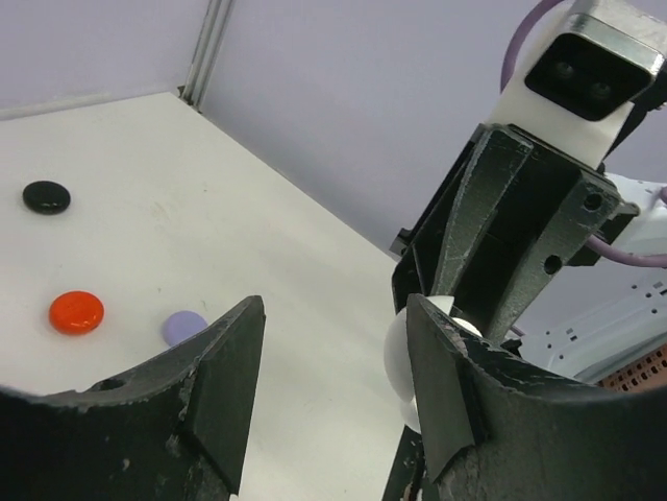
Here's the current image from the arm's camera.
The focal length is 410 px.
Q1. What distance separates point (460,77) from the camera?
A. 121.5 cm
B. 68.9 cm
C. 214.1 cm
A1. B

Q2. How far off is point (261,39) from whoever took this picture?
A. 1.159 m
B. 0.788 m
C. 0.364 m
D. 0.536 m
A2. B

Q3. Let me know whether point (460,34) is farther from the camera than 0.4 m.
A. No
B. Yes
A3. B

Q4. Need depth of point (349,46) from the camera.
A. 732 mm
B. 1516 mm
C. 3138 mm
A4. A

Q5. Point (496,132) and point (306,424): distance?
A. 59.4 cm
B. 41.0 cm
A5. B

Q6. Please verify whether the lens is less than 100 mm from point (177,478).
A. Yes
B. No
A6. A

